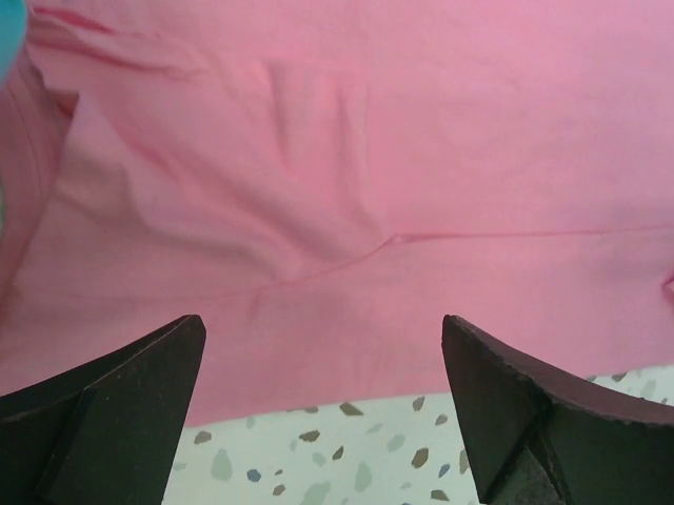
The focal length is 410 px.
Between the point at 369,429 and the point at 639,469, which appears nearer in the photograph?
the point at 639,469

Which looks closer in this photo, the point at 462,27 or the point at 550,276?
the point at 462,27

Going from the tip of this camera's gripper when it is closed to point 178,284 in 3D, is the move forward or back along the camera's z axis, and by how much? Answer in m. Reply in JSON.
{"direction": "forward", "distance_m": 0.083}

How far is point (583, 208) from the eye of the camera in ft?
1.033

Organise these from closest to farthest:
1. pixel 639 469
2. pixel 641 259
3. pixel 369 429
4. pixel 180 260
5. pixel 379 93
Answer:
pixel 639 469
pixel 180 260
pixel 379 93
pixel 369 429
pixel 641 259

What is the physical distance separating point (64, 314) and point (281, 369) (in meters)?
0.123

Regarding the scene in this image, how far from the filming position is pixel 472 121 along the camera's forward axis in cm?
27.6

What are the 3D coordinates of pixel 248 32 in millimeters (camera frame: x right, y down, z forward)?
(-53, -125, 227)

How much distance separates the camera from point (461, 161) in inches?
10.92

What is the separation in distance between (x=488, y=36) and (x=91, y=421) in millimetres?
302

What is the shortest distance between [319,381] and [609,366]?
252 millimetres

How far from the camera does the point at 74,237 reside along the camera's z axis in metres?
0.212

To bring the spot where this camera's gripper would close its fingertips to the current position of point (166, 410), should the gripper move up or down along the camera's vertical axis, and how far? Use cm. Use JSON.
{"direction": "down", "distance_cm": 2.0}

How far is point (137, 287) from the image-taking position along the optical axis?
0.224 m

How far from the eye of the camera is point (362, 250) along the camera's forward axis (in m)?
0.263

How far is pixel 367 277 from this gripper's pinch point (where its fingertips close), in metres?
0.120

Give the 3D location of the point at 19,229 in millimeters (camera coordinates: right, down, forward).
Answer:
(-164, -13, 205)

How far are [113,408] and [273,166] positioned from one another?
0.569 feet

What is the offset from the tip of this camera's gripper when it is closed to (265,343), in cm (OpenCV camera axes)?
(-3.9, 2.9, 10.2)

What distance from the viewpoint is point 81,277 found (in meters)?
0.216

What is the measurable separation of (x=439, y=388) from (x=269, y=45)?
0.816 feet

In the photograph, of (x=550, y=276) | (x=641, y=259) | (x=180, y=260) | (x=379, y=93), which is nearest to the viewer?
(x=180, y=260)

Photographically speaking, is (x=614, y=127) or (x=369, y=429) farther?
(x=614, y=127)

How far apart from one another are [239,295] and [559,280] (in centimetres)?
24.0

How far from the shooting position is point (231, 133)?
23.0 centimetres

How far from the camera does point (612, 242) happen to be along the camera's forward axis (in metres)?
0.328

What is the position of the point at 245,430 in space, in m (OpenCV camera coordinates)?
(-0.061, 0.108, 0.252)
